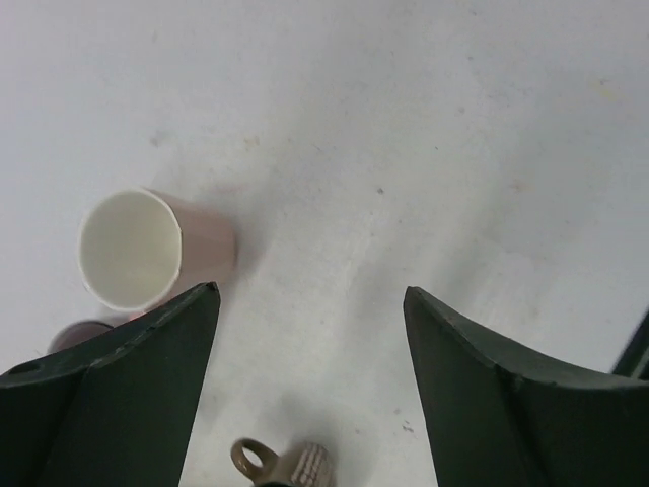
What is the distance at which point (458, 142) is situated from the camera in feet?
1.075

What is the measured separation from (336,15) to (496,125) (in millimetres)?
171

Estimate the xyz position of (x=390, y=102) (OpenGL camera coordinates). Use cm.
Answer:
(5.9, 12.4, -34.0)

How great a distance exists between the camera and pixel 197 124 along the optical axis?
0.377m

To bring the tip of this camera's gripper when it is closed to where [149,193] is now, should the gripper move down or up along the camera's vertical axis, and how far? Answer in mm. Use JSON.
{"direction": "up", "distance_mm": 53}

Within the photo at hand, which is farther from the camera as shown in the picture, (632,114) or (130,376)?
(632,114)

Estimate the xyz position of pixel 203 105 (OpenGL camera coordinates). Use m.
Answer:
(-0.113, 0.136, -0.376)

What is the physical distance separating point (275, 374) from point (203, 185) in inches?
7.33

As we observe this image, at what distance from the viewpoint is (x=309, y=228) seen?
0.351 m

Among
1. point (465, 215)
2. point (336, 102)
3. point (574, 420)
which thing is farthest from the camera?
point (336, 102)

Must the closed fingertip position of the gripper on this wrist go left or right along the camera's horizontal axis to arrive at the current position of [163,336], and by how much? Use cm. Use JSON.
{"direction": "left", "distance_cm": 3.6}

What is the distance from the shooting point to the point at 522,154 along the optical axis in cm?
31.7

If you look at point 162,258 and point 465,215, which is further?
point 465,215

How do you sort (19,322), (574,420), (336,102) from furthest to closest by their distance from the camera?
(19,322)
(336,102)
(574,420)

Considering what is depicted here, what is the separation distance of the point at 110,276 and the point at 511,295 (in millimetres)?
302

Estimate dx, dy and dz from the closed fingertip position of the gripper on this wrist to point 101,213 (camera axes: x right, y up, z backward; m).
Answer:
(-0.147, 0.041, -0.124)

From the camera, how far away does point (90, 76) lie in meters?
0.404

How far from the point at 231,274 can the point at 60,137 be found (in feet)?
0.781

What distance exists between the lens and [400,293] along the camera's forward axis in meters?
0.334

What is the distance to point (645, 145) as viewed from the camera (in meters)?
0.300

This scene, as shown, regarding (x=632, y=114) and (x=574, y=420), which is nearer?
(x=574, y=420)

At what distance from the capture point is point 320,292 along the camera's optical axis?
1.140ft

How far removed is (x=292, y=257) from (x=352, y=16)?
0.718ft

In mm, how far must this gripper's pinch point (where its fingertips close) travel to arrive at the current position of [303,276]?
202

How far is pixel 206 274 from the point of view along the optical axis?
0.299m

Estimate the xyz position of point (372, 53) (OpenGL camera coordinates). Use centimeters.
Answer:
(4.4, 16.9, -34.5)

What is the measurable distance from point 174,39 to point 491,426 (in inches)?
16.91
